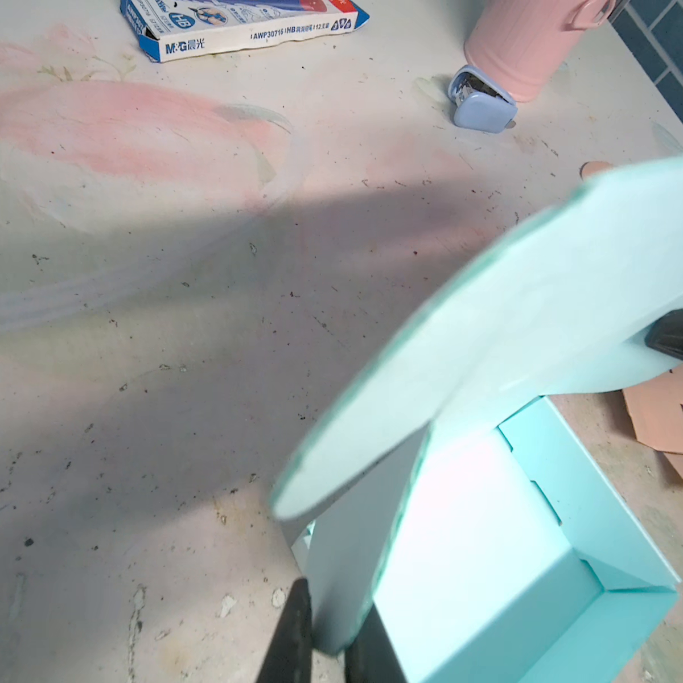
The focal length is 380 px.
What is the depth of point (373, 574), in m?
0.076
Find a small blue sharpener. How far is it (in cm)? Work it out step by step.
Location: (486, 107)
Edges: (451, 83), (505, 128)
Size in the image = √((505 - 451)² + (128 - 83)²) = 70 px
True size ≈ 6.3 cm
Depth = focal length · true size / size in the image = 380 · 6.3 / 70 = 34.2 cm
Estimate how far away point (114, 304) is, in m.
0.204
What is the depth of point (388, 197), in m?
0.291
